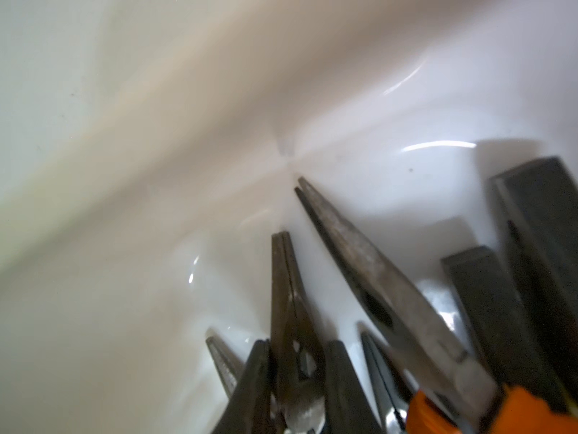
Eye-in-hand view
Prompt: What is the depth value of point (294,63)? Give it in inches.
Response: 2.9 inches

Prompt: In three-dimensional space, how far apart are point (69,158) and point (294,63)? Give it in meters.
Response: 0.106 meters

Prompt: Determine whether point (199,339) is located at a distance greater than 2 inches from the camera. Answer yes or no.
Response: Yes

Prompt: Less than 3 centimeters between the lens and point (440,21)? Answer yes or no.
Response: No

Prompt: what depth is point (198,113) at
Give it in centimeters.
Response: 8.7 centimeters

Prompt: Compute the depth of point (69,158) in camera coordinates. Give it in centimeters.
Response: 11.0 centimeters

